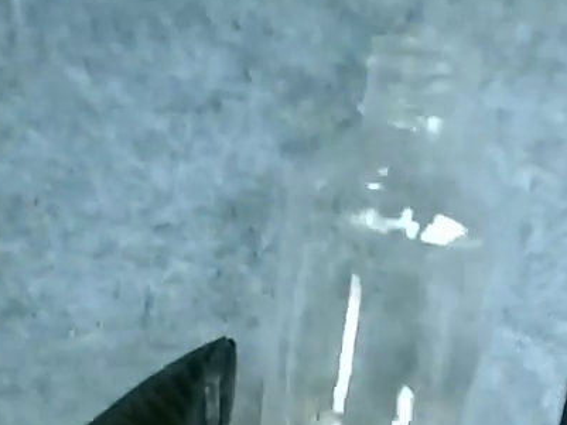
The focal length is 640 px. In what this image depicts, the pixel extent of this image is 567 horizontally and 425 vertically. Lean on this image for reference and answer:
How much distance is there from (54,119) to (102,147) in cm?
1.1

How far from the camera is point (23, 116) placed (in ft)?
0.435

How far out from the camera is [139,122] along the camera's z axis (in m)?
0.132

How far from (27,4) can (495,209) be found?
0.102 metres

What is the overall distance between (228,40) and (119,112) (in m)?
0.027

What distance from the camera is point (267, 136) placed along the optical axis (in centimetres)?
13.2

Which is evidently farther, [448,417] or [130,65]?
[448,417]

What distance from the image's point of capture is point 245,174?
0.135 metres

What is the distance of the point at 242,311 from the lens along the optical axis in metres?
0.146

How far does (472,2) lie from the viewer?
12.2 cm

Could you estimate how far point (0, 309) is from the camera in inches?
5.81

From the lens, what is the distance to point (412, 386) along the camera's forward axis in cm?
15.1

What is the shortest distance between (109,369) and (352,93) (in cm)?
8.6

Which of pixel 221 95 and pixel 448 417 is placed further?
pixel 448 417

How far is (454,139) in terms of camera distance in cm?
13.1

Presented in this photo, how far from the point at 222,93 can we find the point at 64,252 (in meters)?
0.051

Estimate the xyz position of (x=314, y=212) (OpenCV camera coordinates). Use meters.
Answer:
(0.007, 0.000, 0.137)

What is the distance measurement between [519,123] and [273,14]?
54 millimetres

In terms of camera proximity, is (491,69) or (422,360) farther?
(422,360)

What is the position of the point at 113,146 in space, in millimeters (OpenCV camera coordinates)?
(-35, -14, 134)

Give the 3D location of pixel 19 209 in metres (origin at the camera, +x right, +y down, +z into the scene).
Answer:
(-0.057, -0.001, 0.139)
